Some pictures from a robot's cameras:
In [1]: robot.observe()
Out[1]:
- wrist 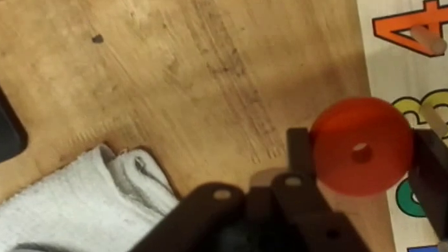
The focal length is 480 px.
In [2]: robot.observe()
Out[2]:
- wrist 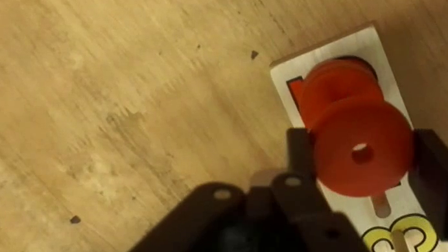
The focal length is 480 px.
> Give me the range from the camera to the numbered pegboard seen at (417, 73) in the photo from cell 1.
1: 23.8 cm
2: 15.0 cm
1
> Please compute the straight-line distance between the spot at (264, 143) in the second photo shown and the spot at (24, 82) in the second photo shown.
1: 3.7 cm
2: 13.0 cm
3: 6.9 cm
2
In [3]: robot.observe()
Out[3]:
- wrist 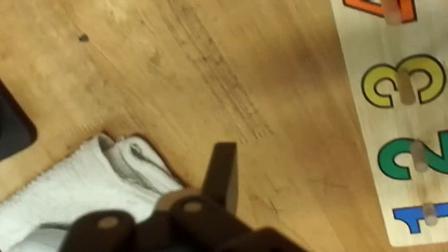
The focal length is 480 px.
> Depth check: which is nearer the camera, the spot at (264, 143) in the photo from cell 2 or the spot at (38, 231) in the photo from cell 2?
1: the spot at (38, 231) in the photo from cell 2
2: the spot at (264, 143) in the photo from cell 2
2
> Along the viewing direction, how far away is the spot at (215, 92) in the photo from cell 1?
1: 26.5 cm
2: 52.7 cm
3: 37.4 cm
1
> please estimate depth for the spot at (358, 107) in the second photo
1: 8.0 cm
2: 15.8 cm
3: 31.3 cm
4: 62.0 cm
2
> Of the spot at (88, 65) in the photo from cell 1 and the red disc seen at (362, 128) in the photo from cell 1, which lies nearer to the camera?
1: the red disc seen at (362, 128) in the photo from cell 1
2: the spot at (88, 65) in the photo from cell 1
1
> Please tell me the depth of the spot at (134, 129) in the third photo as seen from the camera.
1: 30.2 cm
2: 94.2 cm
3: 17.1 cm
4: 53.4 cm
1
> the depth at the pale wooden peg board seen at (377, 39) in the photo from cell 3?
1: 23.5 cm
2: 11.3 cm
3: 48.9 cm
1
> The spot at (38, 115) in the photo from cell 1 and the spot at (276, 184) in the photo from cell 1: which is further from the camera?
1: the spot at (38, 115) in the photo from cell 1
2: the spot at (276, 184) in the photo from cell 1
1
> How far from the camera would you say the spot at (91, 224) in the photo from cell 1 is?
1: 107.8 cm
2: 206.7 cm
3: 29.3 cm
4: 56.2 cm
3
